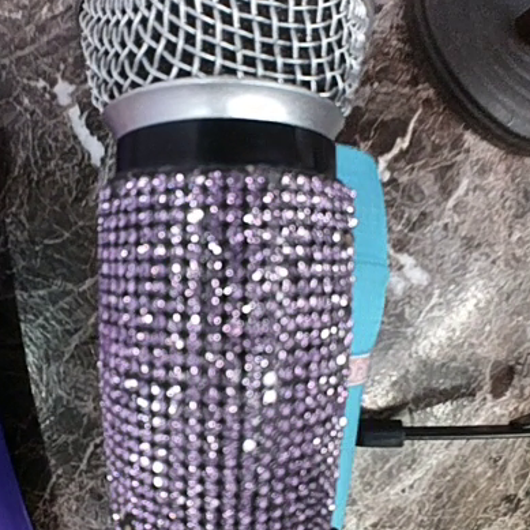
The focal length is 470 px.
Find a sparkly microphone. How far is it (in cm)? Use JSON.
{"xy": [225, 78], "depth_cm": 5.7}
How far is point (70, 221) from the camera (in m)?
0.16
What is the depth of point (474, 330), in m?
0.17
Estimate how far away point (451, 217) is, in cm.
17.2
